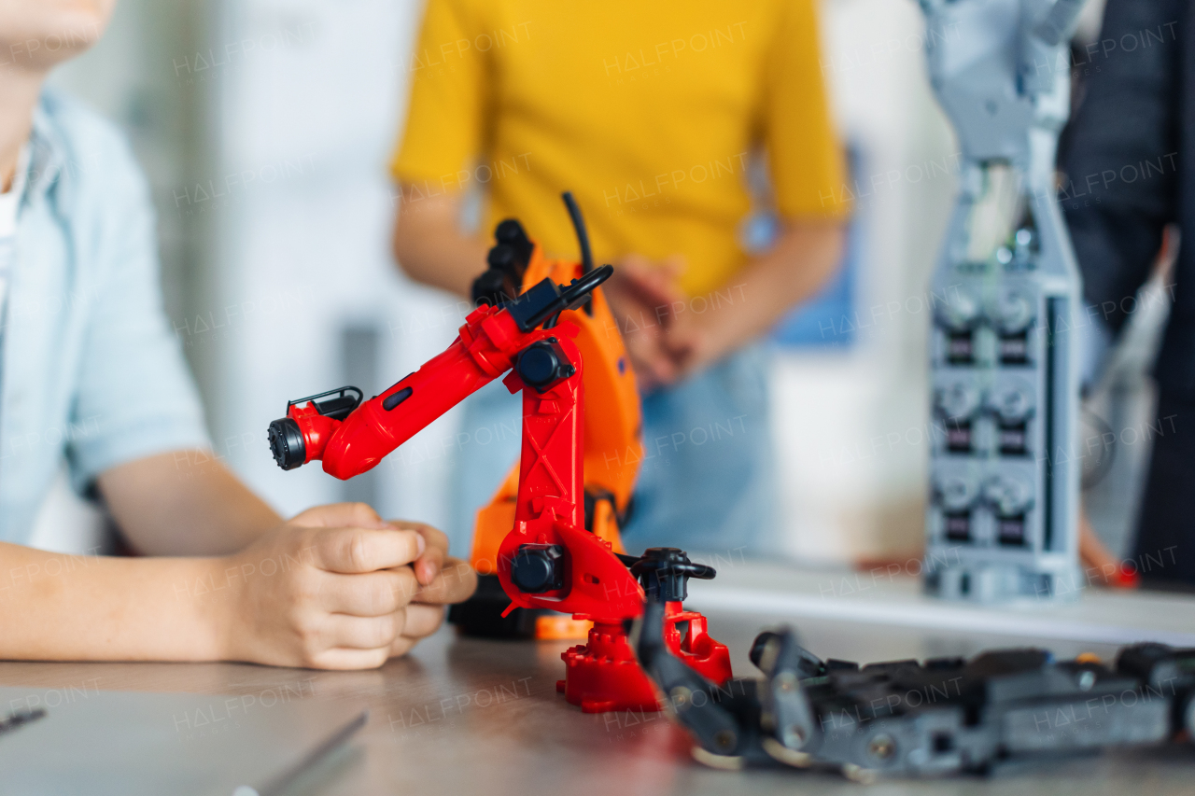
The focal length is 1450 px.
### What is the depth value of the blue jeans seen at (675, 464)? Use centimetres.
Approximately 120.3 centimetres.

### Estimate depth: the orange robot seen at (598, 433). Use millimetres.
Approximately 716 millimetres.

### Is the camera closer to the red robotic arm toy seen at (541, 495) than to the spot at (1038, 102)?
Yes.

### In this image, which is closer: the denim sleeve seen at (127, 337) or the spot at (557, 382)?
The spot at (557, 382).

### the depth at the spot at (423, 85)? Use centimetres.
Approximately 120.8 centimetres.

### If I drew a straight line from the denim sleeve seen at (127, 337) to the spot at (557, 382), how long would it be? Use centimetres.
Approximately 42.7 centimetres.

